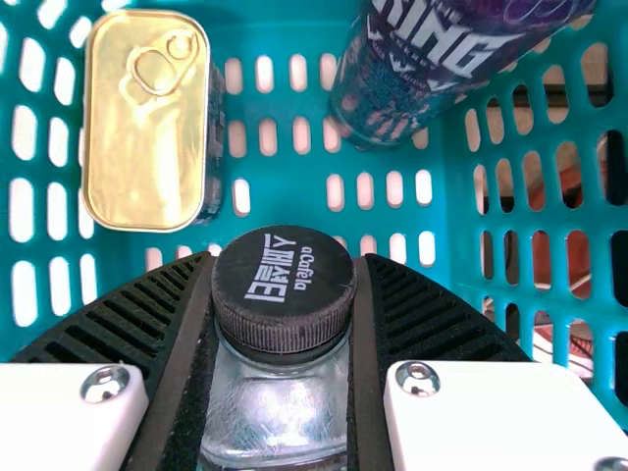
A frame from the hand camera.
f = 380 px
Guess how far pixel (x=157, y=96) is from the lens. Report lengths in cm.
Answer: 17.6cm
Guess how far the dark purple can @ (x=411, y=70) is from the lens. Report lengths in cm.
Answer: 12.0cm
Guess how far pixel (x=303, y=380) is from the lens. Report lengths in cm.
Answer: 10.1cm
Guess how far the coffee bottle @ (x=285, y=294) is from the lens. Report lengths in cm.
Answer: 9.7cm
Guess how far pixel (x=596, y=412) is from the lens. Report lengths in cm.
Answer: 6.1cm
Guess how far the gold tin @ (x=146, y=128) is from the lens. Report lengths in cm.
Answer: 17.6cm
